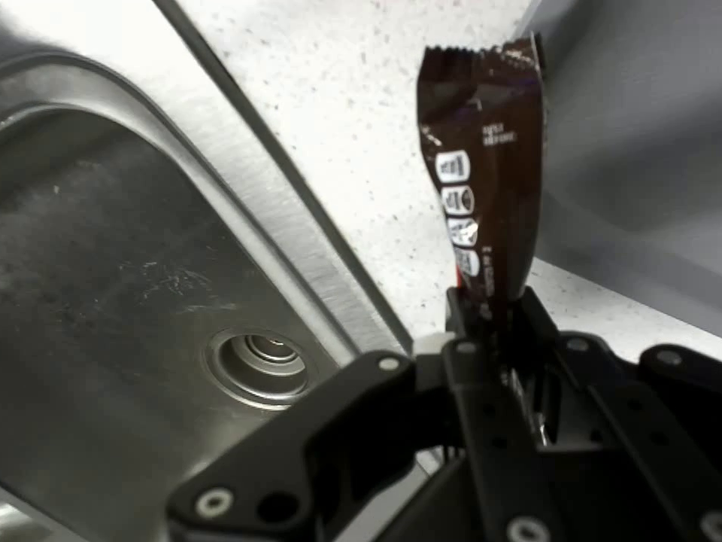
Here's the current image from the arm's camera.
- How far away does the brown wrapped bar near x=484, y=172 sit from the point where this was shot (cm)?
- 12 cm
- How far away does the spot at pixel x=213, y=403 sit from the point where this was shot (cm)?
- 57 cm
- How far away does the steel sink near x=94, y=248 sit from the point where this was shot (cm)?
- 44 cm
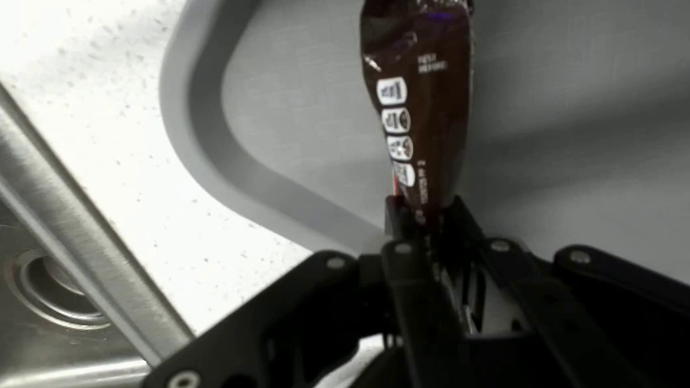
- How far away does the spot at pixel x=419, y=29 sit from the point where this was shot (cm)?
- 12 cm
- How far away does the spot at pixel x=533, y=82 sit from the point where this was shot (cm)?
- 18 cm
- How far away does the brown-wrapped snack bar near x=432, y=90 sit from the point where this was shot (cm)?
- 13 cm
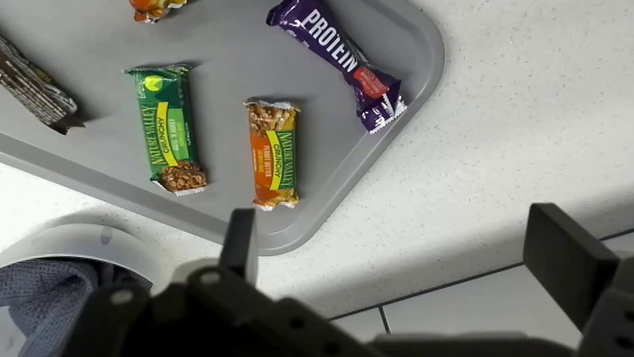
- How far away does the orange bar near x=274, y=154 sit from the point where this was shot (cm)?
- 46 cm
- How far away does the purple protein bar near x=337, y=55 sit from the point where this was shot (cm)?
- 41 cm
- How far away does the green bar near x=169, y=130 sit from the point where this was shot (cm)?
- 44 cm
